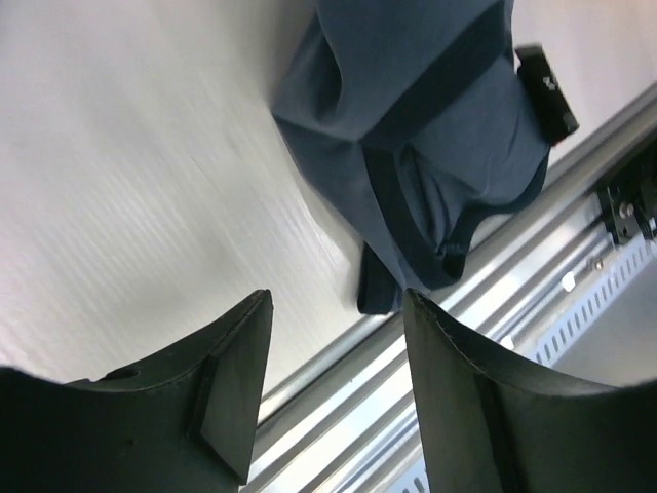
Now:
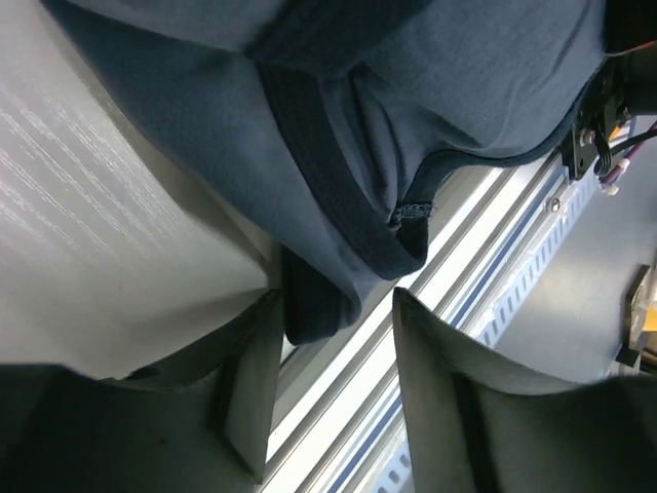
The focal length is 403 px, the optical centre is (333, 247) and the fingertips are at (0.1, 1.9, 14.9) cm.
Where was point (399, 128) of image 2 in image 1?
[443, 190]
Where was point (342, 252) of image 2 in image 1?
[400, 261]
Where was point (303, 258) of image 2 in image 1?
[379, 257]
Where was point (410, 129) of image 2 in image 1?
[449, 191]
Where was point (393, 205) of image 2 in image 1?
[440, 241]
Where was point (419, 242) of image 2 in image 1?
[457, 269]
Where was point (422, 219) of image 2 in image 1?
[461, 255]
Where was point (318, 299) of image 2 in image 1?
[382, 284]
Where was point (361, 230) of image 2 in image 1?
[413, 251]
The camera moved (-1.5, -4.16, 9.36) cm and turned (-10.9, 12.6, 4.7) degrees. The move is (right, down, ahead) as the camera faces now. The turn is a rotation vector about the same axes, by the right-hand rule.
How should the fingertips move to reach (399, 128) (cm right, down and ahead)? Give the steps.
Same point in image 1: (443, 190)
Lens distortion: small
Corrected for the turn = (443, 190) rotated by (10.9, -12.6, -4.7) degrees = (346, 106)
Shift in x = 346 - 399 = -53 px
Pixels from centre = 346 - 333 = 13 px
Depth = (focal length × move right - pixels from centre × move ahead) / shift = (403 × (-1.5) - 13 × 9.36) / (-53) = (-604.5 - 121.68) / (-53) = -726.18 / (-53) = 13.7 cm
Right of the camera = (x - centre x) × depth / focal length = (399 - 333) × 13.7 / 403 = 2.2 cm
Down from the camera = (y - centre y) × depth / focal length = (128 - 247) × 13.7 / 403 = -4.0 cm
Offset = (right, down, depth) - fingertips = (2.2, -4.0, 13.7) - (0.1, 1.9, 14.9) = (2.1, -5.9, -1.2) cm
Between the fingers? no
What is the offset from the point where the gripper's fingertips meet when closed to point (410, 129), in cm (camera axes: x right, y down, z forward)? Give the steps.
Same point in image 1: (449, 191)
Lens distortion: small
Corrected for the turn = (449, 191) rotated by (10.9, -12.6, -4.7) degrees = (352, 107)
Shift in x = 352 - 410 = -58 px
Pixels from centre = 352 - 333 = 19 px
Depth = (focal length × move right - pixels from centre × move ahead) / shift = (403 × (-1.5) - 19 × 9.36) / (-58) = (-604.5 - 177.84) / (-58) = -782.34 / (-58) = 13.5 cm
Right of the camera = (x - centre x) × depth / focal length = (410 - 333) × 13.5 / 403 = 2.6 cm
Down from the camera = (y - centre y) × depth / focal length = (129 - 247) × 13.5 / 403 = -4.0 cm
Offset = (right, down, depth) - fingertips = (2.6, -4.0, 13.5) - (0.1, 1.9, 14.9) = (2.5, -5.9, -1.4) cm
Between the fingers? no
